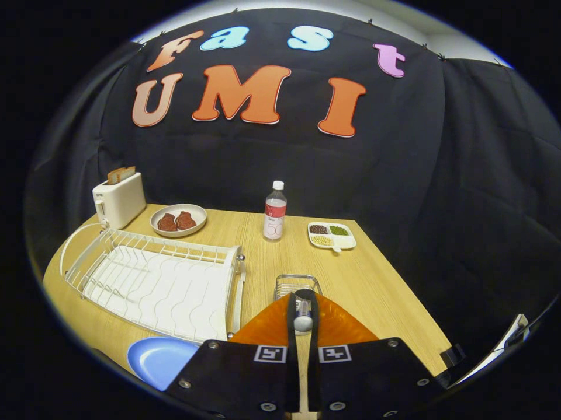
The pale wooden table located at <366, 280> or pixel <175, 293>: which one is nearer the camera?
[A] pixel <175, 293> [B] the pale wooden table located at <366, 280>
A
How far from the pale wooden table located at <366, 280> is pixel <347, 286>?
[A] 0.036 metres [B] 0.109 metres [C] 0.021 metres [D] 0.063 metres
D
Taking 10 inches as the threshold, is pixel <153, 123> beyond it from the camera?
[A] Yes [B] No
A
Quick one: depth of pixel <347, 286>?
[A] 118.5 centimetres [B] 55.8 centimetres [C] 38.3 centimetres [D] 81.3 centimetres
C
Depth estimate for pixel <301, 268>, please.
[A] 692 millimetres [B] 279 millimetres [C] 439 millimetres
C
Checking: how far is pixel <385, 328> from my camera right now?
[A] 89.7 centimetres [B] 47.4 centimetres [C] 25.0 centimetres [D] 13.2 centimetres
C
